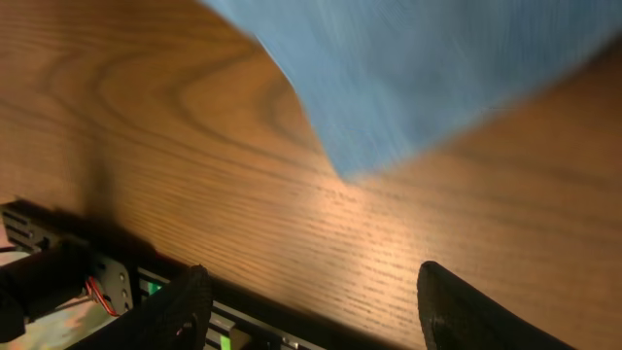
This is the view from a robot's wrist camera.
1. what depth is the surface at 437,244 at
approximately 0.190 m
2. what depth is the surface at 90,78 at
approximately 0.309 m
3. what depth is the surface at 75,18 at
approximately 0.299 m
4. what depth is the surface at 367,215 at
approximately 0.207 m
